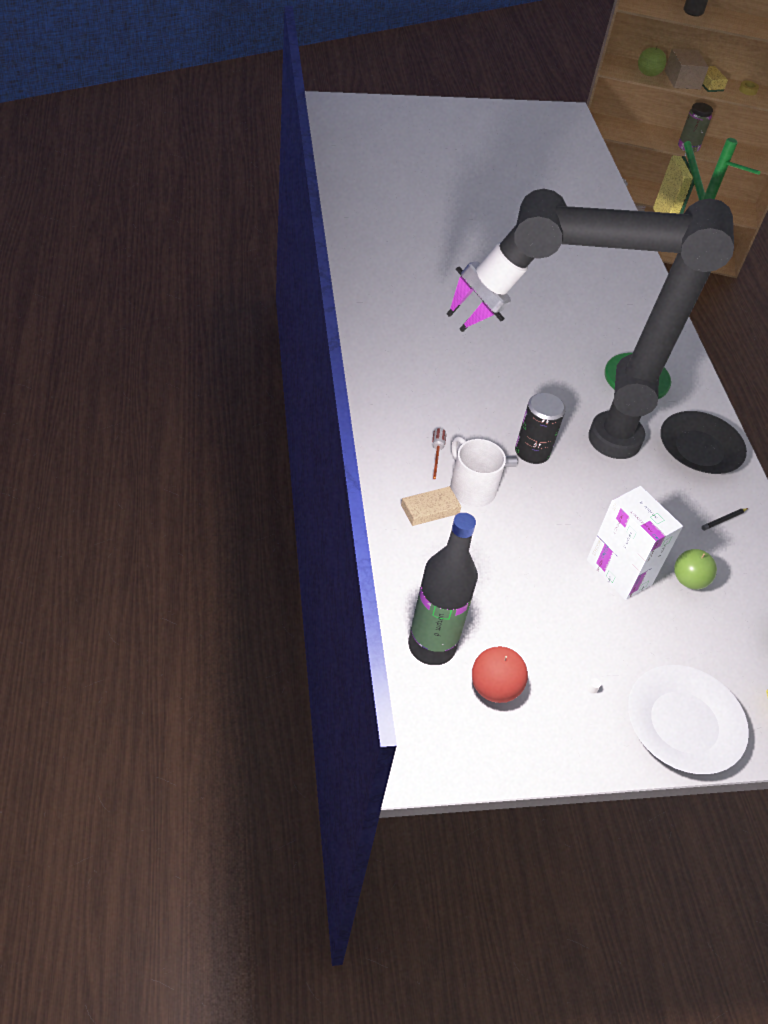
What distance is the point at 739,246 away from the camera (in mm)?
3481

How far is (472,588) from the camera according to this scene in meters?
1.40

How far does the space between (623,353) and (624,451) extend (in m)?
0.29

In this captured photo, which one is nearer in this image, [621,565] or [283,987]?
[621,565]

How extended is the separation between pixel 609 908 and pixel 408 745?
32.82 inches

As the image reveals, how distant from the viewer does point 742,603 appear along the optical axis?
1671 mm

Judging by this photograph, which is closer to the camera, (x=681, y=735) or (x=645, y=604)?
(x=681, y=735)

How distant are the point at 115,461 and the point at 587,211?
1.50 meters

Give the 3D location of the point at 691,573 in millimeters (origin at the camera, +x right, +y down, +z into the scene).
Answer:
(501, 100, 1638)

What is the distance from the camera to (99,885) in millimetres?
1926

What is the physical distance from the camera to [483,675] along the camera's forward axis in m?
1.46

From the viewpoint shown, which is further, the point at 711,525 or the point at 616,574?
the point at 711,525

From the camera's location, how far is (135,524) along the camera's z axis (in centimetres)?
249.3

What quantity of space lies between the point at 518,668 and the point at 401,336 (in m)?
0.82

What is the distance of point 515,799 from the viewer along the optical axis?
140.5cm

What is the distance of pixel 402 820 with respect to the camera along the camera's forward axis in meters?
2.07

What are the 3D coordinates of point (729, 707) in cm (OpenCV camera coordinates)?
(52.3, 29.6, 152.2)
